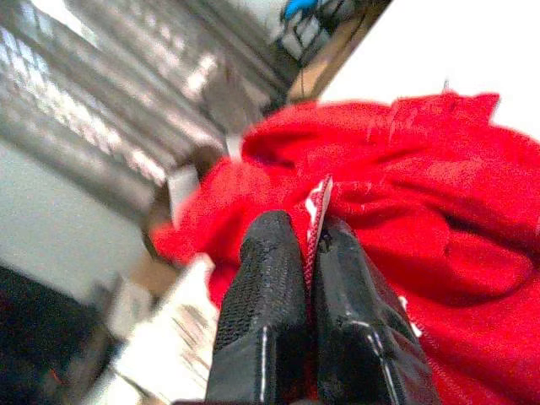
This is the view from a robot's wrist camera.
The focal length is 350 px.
Give the depth of the spot at pixel (452,88) relative to the camera.
A) 23in
B) 14in
C) 9in
B
Find the depth of the spot at pixel (483,77).
A) 62in
B) 28in
C) 13in
D) 134in
C
Compute the depth of the spot at pixel (392,208) in camera coordinates.
A) 2in
B) 4in
B
How far does the camera sit from the spot at pixel (391,82)?
A) 10in
B) 19in
B
What's the distance between the spot at pixel (452,88) and the spot at pixel (231,301)?
A) 34in
B) 15in
C) 23in
B
Using depth, how far is the spot at pixel (483,77) from the spot at pixel (277,261)?
A) 20in
B) 14in
B
